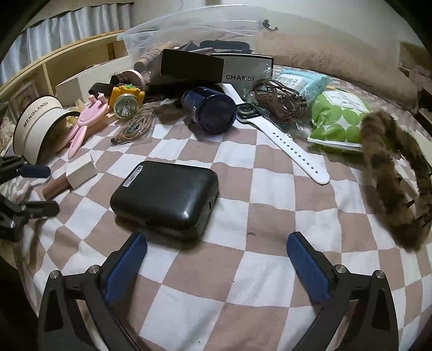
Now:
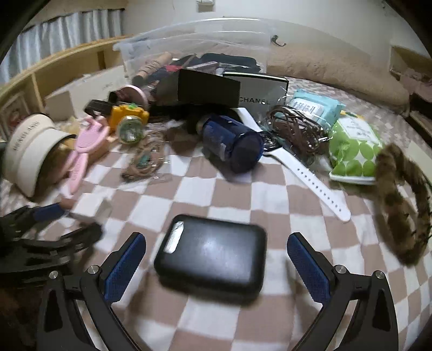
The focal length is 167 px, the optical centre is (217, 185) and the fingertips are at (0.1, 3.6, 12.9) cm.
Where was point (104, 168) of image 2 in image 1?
[100, 137]
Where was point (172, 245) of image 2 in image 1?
[129, 182]
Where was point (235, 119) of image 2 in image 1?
[212, 89]
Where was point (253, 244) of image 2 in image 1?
[198, 182]
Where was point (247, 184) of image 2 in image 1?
[217, 143]
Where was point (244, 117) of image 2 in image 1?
[228, 90]
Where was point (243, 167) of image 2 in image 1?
[213, 128]
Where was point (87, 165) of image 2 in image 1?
[85, 135]
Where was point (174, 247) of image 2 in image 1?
[129, 184]
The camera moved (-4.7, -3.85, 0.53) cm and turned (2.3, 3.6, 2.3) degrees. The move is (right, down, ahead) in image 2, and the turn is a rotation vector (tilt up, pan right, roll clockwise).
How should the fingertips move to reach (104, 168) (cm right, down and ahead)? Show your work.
Same point in image 1: (100, 137)
Lens distortion: too large to triangulate
Depth by eye ≈ 20.9 cm
Right of the camera ≈ -17.0 cm
Down from the camera ≈ -2.5 cm
Offset = (right, down, depth) - fingertips = (-17.0, -2.5, 20.9) - (0.1, 3.6, 12.9) = (-17.1, -6.1, 8.0) cm
Would closing now pinch that exact spot? no
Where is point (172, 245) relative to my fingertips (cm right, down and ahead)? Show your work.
Same point in image 1: (129, 182)
Lens distortion: too large to triangulate
Depth by eye ≈ 11.3 cm
Right of the camera ≈ -3.3 cm
Down from the camera ≈ 4.4 cm
Offset = (right, down, depth) - fingertips = (-3.3, 4.4, 11.3) - (0.1, 3.6, 12.9) = (-3.4, 0.8, -1.6) cm
Would closing now pinch that exact spot? maybe
